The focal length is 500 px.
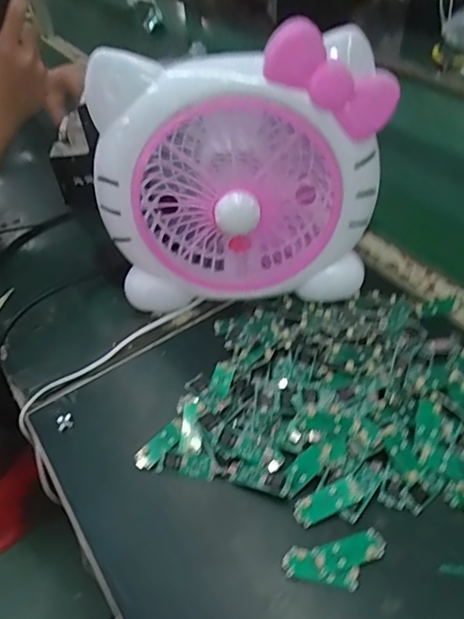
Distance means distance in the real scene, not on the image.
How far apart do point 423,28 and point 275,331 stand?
88.8 cm

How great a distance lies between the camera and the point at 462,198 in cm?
107.5

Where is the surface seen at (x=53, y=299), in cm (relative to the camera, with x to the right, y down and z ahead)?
(-20.1, -1.1, 55.7)

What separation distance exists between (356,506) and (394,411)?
0.088 meters

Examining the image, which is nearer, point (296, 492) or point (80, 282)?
point (296, 492)

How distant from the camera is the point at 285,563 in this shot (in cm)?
35.6

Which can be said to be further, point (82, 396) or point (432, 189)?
point (432, 189)

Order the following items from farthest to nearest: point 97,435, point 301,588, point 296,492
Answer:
point 97,435, point 296,492, point 301,588

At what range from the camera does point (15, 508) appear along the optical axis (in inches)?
42.63

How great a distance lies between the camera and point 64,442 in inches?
17.63

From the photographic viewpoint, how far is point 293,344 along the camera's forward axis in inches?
18.03

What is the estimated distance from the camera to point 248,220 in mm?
432

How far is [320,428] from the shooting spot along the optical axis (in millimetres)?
401

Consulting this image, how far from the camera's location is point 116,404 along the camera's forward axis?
1.540ft

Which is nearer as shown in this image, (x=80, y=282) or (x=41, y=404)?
(x=41, y=404)

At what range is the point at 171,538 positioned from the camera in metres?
0.386

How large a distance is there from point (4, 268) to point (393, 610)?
558 mm

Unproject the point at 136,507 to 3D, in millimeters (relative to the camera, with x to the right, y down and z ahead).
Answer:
(-78, 162, 406)

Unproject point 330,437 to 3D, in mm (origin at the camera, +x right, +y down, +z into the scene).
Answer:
(79, 103, 399)

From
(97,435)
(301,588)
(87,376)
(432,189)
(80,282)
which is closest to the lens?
(301,588)

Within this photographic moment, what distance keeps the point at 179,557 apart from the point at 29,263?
420mm

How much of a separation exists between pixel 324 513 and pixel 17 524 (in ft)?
3.139

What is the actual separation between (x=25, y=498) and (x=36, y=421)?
0.735 m
